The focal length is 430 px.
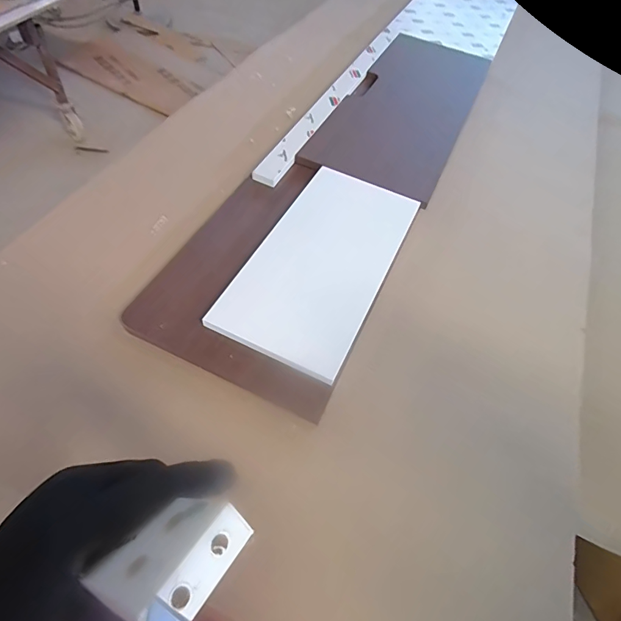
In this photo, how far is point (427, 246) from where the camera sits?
2.613ft

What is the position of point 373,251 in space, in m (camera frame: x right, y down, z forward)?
(0.114, -0.108, 0.779)

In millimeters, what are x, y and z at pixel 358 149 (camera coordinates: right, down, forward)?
(107, -359, 952)

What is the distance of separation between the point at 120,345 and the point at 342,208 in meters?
0.472

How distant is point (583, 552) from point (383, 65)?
5.146 ft

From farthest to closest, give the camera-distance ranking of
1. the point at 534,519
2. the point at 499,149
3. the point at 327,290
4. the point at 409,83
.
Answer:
the point at 409,83 → the point at 499,149 → the point at 327,290 → the point at 534,519

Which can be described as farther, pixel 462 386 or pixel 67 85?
pixel 67 85

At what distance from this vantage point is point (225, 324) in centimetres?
65.7

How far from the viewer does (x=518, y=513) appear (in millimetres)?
596

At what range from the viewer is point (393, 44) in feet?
4.107

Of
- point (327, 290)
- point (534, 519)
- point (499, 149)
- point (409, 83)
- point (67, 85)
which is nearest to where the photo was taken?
point (534, 519)

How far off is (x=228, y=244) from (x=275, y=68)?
2.128 ft

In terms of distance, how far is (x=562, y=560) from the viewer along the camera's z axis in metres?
0.529

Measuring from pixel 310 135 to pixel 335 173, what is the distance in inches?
5.73

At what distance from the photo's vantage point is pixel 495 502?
24.44 inches

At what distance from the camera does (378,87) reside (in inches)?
43.93

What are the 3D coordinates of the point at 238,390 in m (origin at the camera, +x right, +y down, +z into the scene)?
(-0.103, 0.116, 0.612)

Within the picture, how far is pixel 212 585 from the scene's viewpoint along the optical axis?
0.167 metres

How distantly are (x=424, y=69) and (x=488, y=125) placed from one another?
0.277m

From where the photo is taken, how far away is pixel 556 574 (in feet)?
1.715

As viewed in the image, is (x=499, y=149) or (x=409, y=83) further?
(x=409, y=83)

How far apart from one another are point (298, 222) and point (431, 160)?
0.376 m
